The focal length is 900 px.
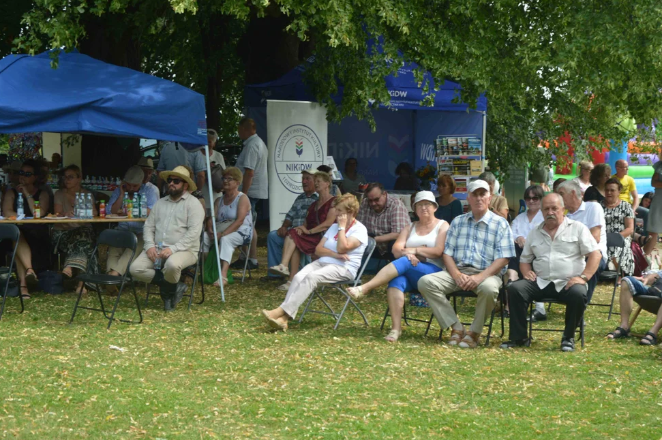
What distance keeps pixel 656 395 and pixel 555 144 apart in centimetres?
1372

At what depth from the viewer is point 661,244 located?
1567cm

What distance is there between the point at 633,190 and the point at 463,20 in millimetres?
4693

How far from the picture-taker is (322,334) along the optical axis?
7778 millimetres

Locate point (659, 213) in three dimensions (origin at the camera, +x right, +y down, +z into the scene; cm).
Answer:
(435, -9, 1195)

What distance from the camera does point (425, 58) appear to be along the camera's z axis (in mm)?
9989

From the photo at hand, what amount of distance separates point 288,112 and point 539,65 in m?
3.34

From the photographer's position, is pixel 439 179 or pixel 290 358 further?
pixel 439 179

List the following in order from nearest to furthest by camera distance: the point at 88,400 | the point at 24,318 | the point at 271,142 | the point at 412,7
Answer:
1. the point at 88,400
2. the point at 24,318
3. the point at 412,7
4. the point at 271,142

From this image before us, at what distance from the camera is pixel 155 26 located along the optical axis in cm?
1221

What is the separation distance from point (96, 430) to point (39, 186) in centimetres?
564

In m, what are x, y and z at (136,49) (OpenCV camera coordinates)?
(-2.67, -2.34, 12.36)

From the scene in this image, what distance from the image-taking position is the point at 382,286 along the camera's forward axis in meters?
11.0

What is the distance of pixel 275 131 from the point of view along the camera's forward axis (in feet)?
39.0

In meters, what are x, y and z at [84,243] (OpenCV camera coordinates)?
(-2.66, 0.25, 9.78)

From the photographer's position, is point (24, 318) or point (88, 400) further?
point (24, 318)

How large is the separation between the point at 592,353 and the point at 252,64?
31.5ft

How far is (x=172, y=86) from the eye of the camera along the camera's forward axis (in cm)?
933

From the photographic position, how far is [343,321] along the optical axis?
8.50 m

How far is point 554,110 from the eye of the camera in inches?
689

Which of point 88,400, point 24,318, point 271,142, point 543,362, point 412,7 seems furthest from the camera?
point 271,142

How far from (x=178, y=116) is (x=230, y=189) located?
1.60 metres
